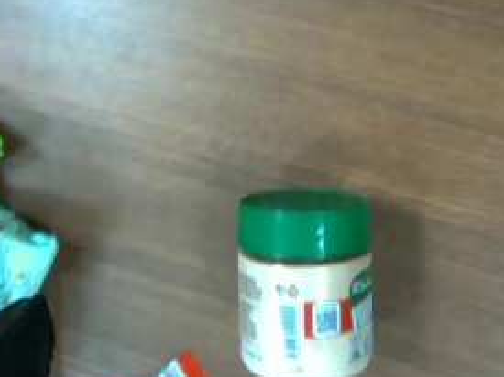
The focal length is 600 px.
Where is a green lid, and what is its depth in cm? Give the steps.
Position in the image: (301, 224)
Endpoints: (239, 224), (369, 224)
Size in pixels = 369 − 239 = 130 px
Actual size ≈ 6.2 cm
Distance = focal length × actual size / size in pixels = 600 × 6.2 / 130 = 28.6 cm
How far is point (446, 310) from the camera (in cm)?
32.4
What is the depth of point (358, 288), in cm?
27.6
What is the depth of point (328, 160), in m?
0.33
